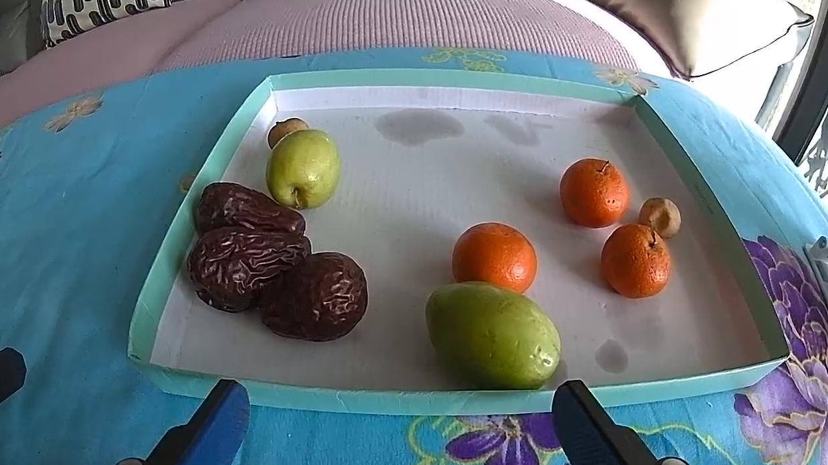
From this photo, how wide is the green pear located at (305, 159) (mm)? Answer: About 37 millimetres
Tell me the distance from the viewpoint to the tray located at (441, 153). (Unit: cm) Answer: About 24.7 centimetres
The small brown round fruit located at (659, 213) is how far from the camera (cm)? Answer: About 19.0 centimetres
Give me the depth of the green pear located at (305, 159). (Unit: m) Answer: About 0.191 metres
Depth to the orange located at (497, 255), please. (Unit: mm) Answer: About 160 millimetres
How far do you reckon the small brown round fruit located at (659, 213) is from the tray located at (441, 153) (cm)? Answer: About 13.7 centimetres
